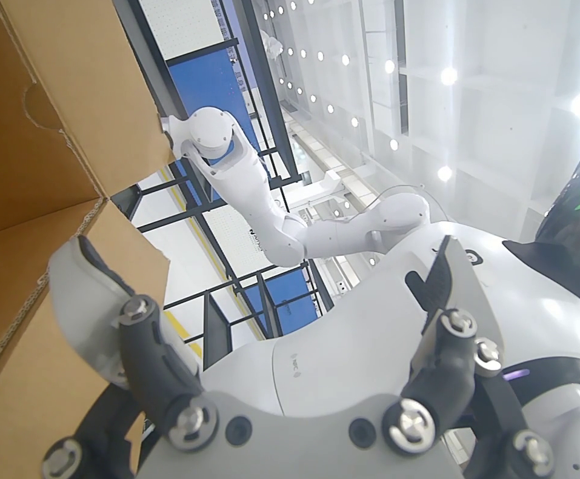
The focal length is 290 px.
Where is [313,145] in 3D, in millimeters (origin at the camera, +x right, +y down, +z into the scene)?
(578, -2295, 7016)

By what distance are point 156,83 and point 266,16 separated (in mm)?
7425

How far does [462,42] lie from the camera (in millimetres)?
3457

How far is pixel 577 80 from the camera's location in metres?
2.624

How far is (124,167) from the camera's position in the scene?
38.8 centimetres

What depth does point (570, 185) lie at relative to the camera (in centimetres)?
41.9

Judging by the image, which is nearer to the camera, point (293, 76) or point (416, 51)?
point (416, 51)

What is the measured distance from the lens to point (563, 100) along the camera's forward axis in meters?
2.800

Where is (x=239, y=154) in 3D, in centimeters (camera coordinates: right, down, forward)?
(-10.0, -16.9, 57.3)

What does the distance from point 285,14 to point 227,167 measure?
7.751m

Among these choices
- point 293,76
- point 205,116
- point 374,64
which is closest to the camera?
point 205,116

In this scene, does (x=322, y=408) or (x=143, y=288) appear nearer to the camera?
(x=143, y=288)

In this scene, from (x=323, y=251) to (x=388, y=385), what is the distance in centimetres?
35.9

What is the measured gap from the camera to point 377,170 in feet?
19.547

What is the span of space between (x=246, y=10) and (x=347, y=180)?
577.0 cm

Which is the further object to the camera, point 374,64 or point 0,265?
point 374,64

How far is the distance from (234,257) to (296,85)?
5.574 metres

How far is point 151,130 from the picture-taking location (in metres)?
0.415

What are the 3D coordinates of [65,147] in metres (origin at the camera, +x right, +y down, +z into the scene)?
(-0.258, -0.105, 0.326)

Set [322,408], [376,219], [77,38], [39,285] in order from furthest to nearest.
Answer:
[376,219] → [322,408] → [77,38] → [39,285]

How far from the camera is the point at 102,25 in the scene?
328mm

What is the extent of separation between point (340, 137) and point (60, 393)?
713.0cm

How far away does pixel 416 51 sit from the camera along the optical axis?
13.815ft
